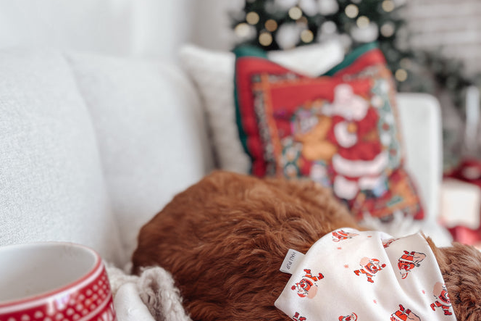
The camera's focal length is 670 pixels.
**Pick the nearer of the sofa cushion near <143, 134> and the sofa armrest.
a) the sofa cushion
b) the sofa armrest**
a)

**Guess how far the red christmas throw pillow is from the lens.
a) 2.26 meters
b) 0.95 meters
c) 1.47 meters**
c)

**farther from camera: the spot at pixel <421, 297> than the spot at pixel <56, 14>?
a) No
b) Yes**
a)

